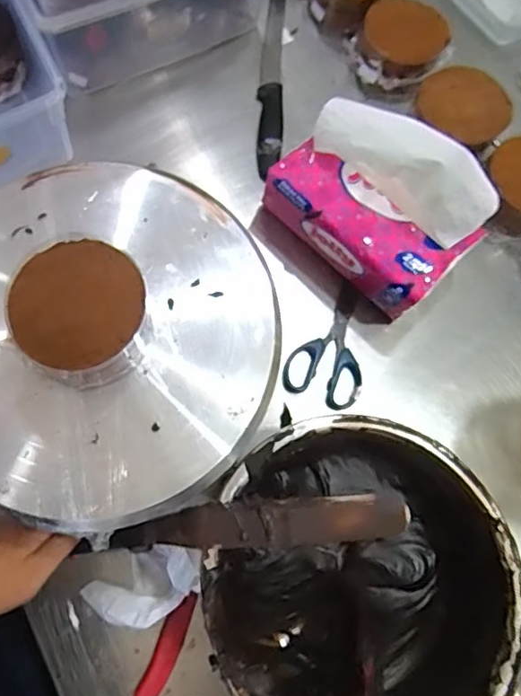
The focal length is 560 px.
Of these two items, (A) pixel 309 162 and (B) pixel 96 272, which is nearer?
(B) pixel 96 272

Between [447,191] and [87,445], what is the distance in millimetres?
355

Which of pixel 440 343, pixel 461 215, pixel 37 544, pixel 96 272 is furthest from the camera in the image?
pixel 440 343

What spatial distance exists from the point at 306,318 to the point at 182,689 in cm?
34.6

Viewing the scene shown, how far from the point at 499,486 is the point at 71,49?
620 mm

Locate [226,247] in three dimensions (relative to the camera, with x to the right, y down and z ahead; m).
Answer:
(-0.030, -0.085, 0.461)

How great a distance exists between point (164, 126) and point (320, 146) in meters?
0.206

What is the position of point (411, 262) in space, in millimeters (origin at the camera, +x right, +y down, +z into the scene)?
(132, -80, 523)

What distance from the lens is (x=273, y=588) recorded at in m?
0.520

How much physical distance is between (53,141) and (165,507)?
1.277 ft

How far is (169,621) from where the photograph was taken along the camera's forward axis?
0.504 m

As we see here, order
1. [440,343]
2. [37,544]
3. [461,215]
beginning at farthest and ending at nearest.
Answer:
[440,343] > [461,215] > [37,544]

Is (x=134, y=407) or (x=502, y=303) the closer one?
(x=134, y=407)

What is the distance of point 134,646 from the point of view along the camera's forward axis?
49.9 cm

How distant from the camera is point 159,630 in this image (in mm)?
504

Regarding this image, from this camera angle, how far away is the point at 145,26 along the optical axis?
1.888 feet

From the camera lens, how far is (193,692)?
1.632ft

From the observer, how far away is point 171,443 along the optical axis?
41.6cm

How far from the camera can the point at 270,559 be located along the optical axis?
51.4 cm

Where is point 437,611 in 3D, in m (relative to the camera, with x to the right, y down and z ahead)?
(0.140, 0.212, 0.514)

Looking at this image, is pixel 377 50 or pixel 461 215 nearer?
pixel 461 215

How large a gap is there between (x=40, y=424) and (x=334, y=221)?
0.314 metres

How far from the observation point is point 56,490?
1.308ft
